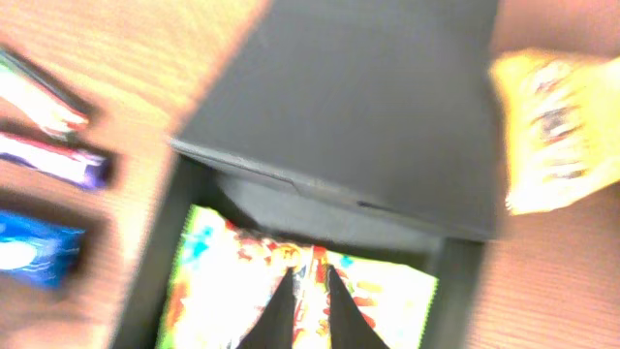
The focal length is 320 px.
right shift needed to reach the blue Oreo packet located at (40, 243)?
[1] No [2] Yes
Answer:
[1]
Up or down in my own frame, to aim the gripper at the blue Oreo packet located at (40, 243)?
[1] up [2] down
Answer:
[2]
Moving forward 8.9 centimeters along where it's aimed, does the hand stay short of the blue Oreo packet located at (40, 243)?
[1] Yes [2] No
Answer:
[1]
